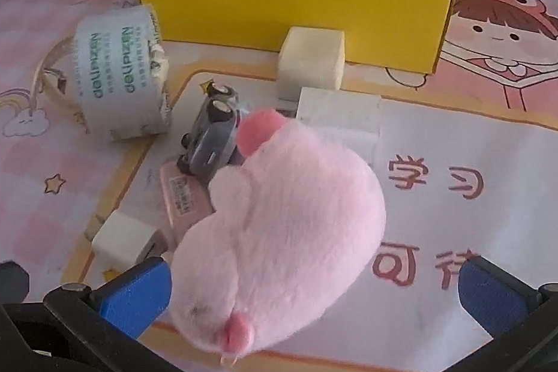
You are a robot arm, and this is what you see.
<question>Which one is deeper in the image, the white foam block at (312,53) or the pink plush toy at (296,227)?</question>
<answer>The white foam block.</answer>
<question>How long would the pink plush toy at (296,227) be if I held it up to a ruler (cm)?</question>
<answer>9.6 centimetres.</answer>
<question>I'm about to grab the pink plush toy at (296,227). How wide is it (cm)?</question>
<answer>6.4 centimetres.</answer>
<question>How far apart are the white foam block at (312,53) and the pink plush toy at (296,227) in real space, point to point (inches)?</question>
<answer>6.3 inches.</answer>
